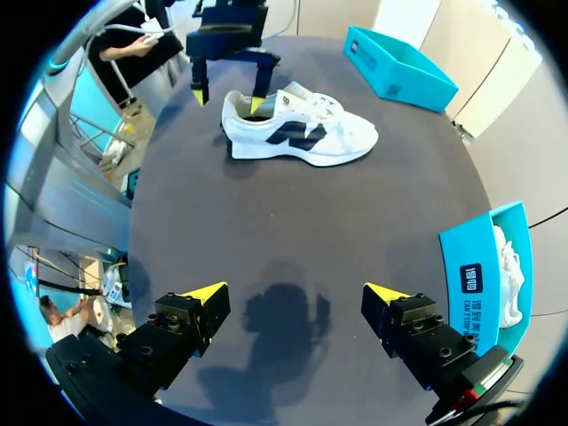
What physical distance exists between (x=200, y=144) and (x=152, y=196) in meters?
0.152

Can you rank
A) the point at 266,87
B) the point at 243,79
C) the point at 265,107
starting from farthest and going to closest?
the point at 243,79
the point at 265,107
the point at 266,87

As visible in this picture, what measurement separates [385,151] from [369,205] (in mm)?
147

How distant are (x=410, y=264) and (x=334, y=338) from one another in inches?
7.38

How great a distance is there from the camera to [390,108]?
41.5 centimetres

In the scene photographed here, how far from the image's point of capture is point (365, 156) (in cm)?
35.1

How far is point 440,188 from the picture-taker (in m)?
0.345

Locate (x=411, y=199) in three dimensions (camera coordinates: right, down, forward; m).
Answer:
(0.235, -0.039, 0.330)

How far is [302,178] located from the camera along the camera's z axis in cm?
32.7

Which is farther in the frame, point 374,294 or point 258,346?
point 258,346

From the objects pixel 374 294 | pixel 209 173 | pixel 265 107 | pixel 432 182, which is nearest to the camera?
pixel 374 294

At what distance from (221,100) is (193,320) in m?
0.500

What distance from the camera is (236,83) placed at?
41.3 cm

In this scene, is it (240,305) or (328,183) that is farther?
(328,183)

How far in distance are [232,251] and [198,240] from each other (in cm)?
6.5

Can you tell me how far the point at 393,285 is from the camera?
27.9 cm

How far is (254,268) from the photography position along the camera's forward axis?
0.277 meters

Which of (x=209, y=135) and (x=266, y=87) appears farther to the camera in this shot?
(x=209, y=135)

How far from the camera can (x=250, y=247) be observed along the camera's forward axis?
287mm

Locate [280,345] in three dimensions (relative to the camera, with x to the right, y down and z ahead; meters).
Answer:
(-0.025, 0.198, 0.242)

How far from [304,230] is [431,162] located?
0.371 m

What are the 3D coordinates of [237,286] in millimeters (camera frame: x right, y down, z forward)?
(-91, 105, 267)

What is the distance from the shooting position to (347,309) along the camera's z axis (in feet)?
0.869
